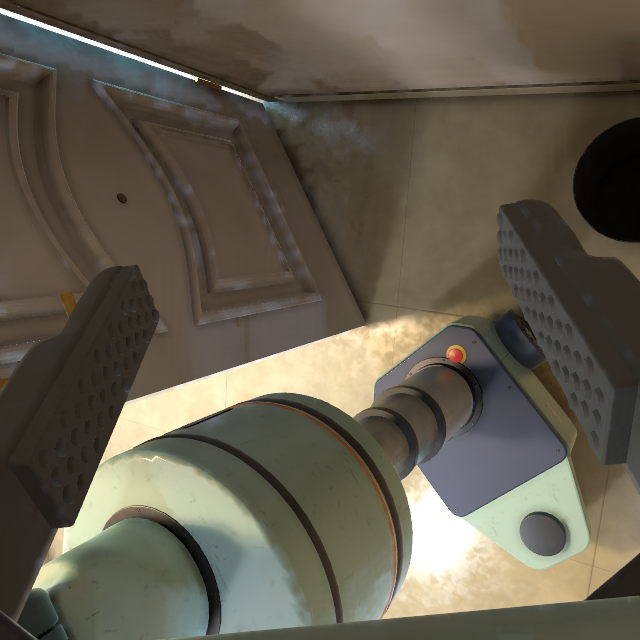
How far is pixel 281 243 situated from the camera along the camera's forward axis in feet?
5.123

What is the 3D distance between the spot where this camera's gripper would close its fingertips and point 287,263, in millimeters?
1386

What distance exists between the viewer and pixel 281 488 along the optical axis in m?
0.579

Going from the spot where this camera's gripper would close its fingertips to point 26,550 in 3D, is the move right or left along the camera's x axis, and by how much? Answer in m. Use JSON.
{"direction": "left", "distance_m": 0.043}

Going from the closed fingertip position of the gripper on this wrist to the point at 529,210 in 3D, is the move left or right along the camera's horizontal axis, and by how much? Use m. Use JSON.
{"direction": "right", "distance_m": 0.043}

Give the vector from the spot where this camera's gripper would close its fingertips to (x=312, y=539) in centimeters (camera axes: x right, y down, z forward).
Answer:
(-0.7, 22.4, 42.7)

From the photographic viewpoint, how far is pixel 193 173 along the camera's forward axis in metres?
1.359

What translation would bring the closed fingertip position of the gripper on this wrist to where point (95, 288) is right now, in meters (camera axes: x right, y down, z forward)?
(-0.048, 0.006, -0.009)

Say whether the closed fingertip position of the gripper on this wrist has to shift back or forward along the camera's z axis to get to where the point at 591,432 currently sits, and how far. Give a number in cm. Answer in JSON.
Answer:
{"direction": "back", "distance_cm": 4.9}

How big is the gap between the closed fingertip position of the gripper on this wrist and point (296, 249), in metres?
1.446

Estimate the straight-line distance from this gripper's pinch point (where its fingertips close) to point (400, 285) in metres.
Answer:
1.557

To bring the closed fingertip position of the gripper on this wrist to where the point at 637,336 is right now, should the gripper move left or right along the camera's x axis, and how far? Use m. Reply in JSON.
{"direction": "right", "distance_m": 0.045}

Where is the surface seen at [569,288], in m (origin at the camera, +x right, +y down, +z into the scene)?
(0.041, -0.005, 0.095)

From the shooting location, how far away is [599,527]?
1.492 meters

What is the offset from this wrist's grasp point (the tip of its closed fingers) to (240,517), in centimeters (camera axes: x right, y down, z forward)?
(-7.3, 19.6, 40.6)

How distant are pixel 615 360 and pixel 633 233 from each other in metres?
1.472

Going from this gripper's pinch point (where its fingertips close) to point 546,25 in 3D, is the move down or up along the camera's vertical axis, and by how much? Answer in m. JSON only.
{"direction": "up", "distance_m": 0.476}

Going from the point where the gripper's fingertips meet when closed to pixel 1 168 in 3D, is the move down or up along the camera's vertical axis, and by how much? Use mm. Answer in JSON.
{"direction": "up", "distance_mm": 230}

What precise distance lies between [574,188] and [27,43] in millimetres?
1032

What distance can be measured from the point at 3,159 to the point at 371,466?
2.501 feet
